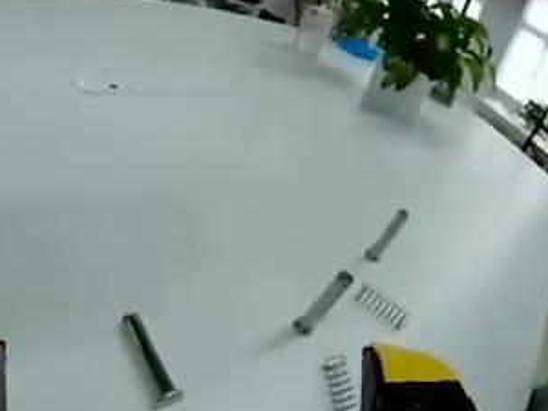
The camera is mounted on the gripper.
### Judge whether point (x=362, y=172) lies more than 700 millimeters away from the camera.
no

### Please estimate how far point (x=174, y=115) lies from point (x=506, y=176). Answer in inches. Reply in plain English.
The 3D distance between point (x=174, y=115) and point (x=506, y=176) comes to 38 inches.

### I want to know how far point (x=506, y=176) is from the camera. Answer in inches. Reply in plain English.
Point (x=506, y=176) sits 38 inches from the camera.

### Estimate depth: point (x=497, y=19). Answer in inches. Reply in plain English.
In this image, the depth of point (x=497, y=19) is roughly 174 inches.

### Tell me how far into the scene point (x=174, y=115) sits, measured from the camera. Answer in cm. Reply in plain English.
Seen from the camera, point (x=174, y=115) lies at a depth of 44 centimeters.

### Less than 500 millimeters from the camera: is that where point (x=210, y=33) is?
no

